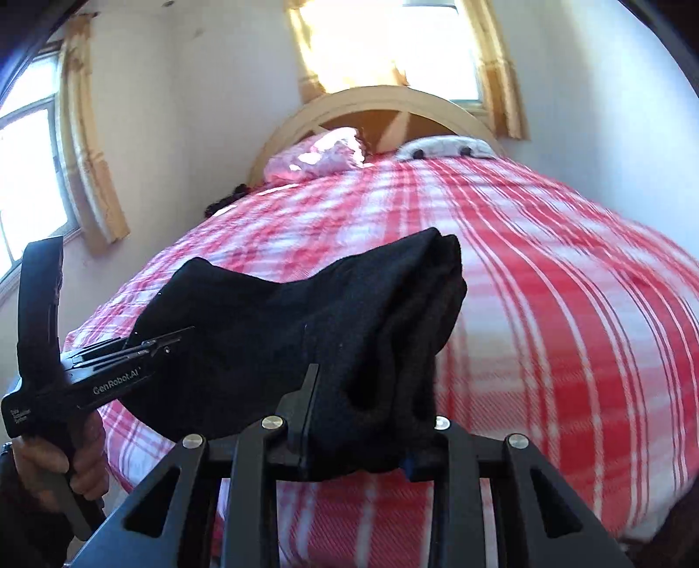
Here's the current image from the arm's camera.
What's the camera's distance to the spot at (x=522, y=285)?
0.24 m

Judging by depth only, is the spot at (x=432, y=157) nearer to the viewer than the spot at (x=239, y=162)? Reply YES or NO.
YES

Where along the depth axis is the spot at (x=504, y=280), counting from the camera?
0.25 m

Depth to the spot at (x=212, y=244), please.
0.69 m

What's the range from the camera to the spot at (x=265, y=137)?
1.71 m

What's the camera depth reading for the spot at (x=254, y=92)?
1.50 m

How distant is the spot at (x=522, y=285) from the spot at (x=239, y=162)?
2.23 m

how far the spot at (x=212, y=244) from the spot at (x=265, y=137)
1.52 m

